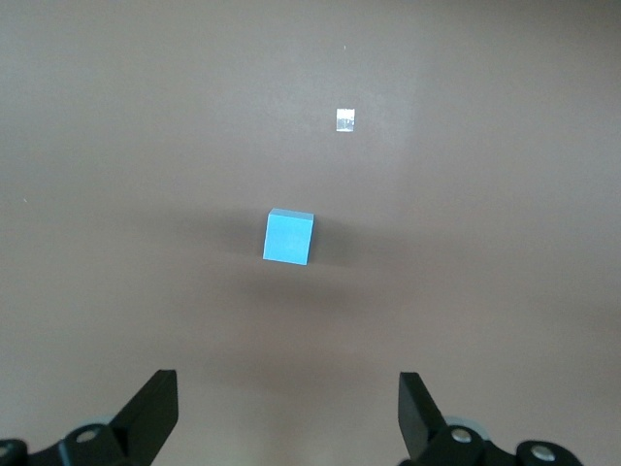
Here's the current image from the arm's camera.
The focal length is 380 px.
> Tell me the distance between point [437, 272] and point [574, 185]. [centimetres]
22.9 centimetres
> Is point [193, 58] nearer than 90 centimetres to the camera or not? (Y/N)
Y
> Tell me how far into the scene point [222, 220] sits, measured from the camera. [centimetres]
54.9 centimetres
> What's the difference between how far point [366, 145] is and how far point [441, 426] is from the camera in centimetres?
40.8 centimetres
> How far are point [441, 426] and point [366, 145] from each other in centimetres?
44.9 centimetres
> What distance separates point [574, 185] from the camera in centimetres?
53.3 centimetres
